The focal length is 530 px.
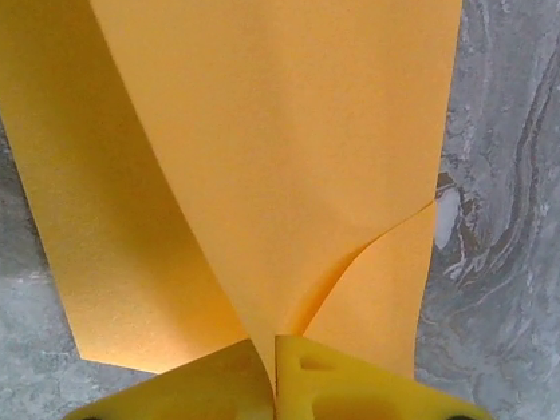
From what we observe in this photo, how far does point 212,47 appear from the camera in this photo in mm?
89

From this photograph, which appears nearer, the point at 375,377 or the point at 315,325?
the point at 375,377

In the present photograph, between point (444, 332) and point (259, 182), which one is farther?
point (444, 332)

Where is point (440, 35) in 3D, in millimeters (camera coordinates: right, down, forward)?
(36, -40, 117)

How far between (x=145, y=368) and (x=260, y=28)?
7.7 centimetres

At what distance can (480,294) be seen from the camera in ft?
0.628

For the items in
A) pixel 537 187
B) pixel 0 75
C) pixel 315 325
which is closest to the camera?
pixel 0 75

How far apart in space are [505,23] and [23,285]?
0.123 m

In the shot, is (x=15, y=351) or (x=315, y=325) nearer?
(x=15, y=351)

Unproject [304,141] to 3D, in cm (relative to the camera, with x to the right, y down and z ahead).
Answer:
(0.5, -1.4, 10.9)

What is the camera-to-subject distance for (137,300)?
4.19 inches

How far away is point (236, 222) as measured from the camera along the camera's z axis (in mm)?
110

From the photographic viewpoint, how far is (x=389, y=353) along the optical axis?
0.172m

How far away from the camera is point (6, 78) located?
0.074 m

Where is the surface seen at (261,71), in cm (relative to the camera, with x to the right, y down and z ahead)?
(-0.3, -2.6, 9.6)

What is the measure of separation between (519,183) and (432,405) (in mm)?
121

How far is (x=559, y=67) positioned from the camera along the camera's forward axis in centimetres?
14.9

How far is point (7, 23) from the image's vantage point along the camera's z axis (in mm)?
70

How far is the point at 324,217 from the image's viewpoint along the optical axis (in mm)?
122

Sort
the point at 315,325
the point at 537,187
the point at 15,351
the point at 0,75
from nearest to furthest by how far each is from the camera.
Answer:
the point at 0,75 < the point at 15,351 < the point at 315,325 < the point at 537,187

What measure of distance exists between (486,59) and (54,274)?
111 mm

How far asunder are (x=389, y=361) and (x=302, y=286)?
64mm
